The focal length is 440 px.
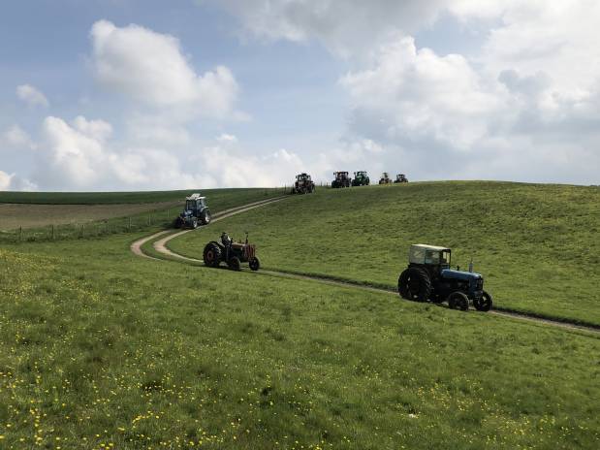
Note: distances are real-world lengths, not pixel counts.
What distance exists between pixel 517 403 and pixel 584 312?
13602 mm

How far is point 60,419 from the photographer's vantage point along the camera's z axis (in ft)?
29.2

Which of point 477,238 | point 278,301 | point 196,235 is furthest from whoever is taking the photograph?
point 196,235

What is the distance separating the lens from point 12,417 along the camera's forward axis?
859cm

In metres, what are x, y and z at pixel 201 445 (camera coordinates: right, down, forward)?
(-1.98, 4.41, 8.81)

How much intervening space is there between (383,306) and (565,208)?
36.2 metres

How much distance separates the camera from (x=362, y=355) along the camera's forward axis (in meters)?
14.4

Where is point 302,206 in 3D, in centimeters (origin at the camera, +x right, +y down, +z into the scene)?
(43, -282, 6562)

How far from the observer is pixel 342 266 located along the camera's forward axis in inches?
1400

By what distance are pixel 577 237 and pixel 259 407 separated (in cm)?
3794

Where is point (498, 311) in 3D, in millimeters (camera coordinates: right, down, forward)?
(10687, 4666, 23688)

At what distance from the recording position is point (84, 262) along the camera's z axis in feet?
87.4

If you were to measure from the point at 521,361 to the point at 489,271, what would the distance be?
60.4 ft

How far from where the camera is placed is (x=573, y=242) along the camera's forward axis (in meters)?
37.4

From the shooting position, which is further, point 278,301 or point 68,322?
point 278,301

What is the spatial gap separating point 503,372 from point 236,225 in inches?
1779

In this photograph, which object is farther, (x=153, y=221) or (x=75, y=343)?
(x=153, y=221)

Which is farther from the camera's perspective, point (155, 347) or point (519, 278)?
point (519, 278)

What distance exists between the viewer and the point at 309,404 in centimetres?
1106

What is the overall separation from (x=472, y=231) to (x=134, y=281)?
3429 cm

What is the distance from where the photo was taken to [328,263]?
36.8 metres

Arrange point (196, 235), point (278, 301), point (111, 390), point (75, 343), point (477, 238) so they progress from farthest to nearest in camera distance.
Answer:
point (196, 235), point (477, 238), point (278, 301), point (75, 343), point (111, 390)

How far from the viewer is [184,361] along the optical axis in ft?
39.9
